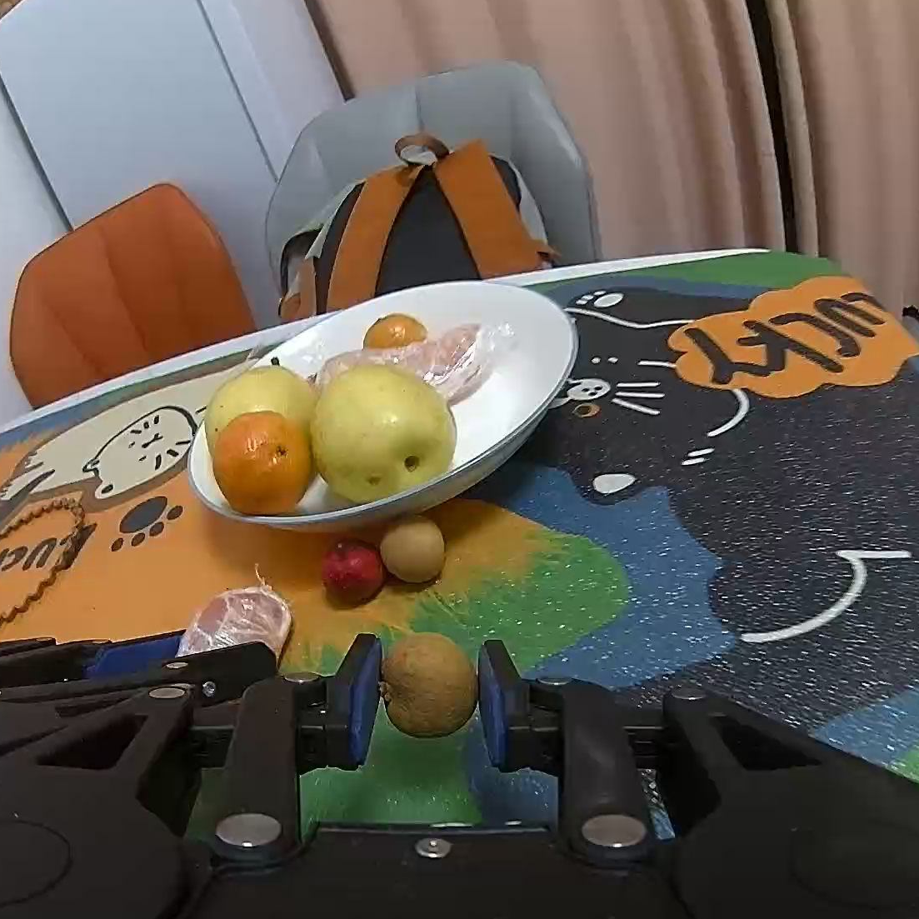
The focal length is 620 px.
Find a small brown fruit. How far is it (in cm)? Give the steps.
Position in the image: (427, 685)
Opposite edges: (429, 632), (429, 738)
Size in pixels = 738 - 632 = 106 px
Physical size ≈ 2.4 cm
Distance = focal length × physical size / size in pixels = 620 × 2.4 / 106 = 14.0 cm
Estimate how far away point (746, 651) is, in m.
0.178
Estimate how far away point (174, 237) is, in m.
0.958
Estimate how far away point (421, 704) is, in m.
0.131
